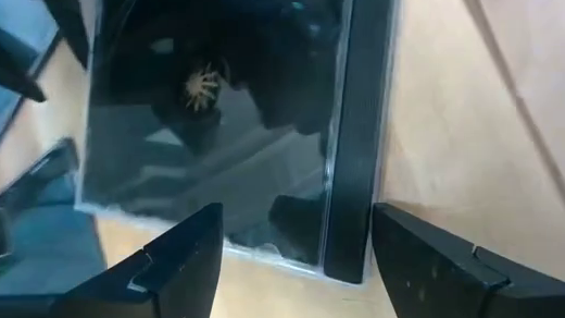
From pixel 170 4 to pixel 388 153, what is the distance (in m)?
0.106

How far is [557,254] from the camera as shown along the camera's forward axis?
9.5 centimetres

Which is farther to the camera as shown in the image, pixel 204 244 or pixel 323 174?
pixel 323 174

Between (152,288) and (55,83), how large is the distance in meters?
0.198

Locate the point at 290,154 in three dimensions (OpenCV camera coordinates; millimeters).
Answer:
(3, -2, 132)

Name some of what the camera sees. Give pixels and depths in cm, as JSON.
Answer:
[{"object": "dark case", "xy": [218, 109], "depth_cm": 14.4}]

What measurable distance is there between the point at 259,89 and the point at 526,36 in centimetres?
8.6

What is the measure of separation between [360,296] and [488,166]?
0.190ft

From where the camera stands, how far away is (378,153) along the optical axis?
4.69 inches

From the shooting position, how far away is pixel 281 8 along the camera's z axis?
13.3 centimetres

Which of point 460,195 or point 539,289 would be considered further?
point 460,195

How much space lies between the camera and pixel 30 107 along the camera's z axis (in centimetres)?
21.9

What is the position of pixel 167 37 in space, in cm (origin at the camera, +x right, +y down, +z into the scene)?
(-4.8, -5.1, 14.7)

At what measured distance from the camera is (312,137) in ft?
0.422

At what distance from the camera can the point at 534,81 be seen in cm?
9.9

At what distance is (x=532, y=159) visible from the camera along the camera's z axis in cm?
9.8

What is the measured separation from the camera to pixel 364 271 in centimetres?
11.8

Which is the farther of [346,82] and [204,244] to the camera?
[346,82]
